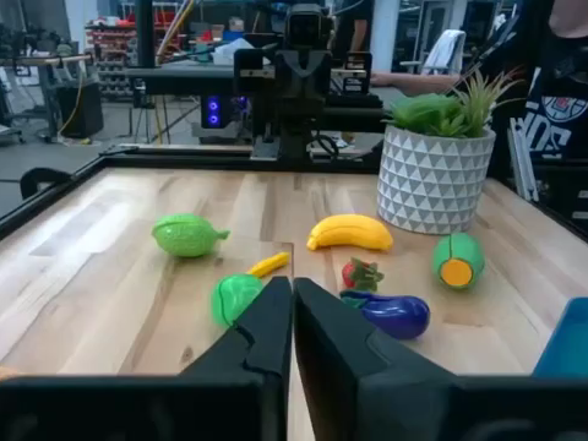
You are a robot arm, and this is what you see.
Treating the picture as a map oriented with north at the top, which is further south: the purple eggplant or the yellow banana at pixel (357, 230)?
The purple eggplant.
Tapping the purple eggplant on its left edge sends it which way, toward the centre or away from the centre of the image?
Away from the centre.
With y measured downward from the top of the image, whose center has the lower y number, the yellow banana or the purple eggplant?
The yellow banana.
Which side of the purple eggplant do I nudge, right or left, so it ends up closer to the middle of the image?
Right.
